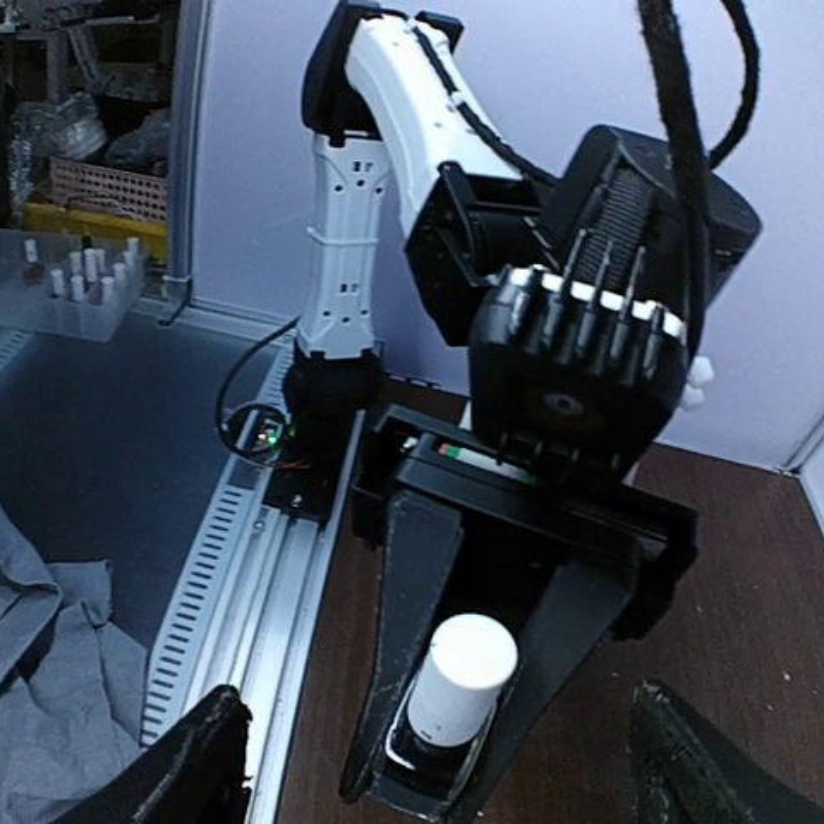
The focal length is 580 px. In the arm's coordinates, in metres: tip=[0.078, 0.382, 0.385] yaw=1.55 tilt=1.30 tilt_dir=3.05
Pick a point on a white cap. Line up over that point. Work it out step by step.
White cap: pixel (469, 665)
Where the gripper would land: (429, 732)
Error right in the picture ≈ 0.003 m
Error up in the picture ≈ 0.007 m
Picture right, in the arm's axes = (cos(yaw), sin(yaw)) = (cos(1.55), sin(1.55)) = (0.021, 1.000)
Picture up, in the arm's axes = (-sin(yaw), cos(yaw)) = (-1.000, 0.021)
Move = error right × picture right + error up × picture up = 0.003 × (0.021, 1.000) + 0.007 × (-1.000, 0.021) = (-0.007, 0.003) m
Target = tip + move = (0.078, 0.382) + (-0.007, 0.003) = (0.071, 0.385) m
Distance to move = √((-0.007)² + 0.003²) = 0.008 m
Lined up already (within 0.02 m)? 0.008 < 0.02, so yes
